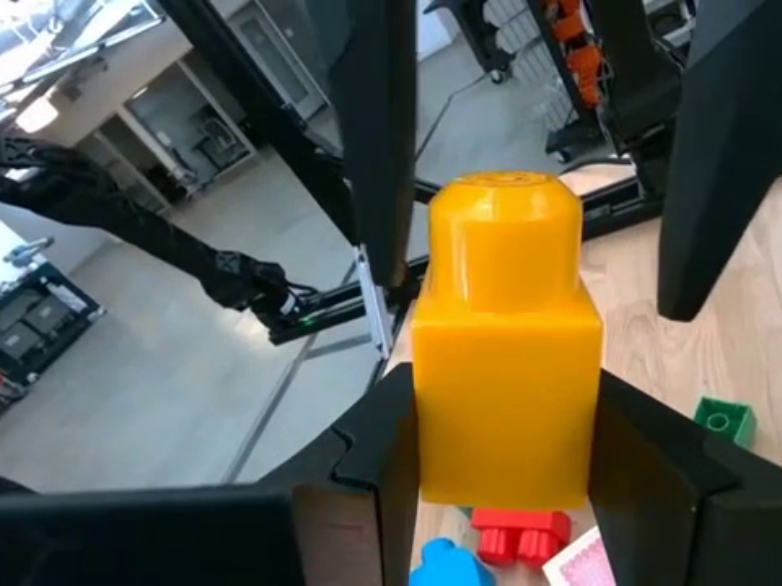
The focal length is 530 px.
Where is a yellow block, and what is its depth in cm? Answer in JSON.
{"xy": [507, 332], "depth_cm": 8.6}
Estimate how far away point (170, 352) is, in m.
3.733
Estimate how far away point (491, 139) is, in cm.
343.3
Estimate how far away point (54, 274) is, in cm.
460.0
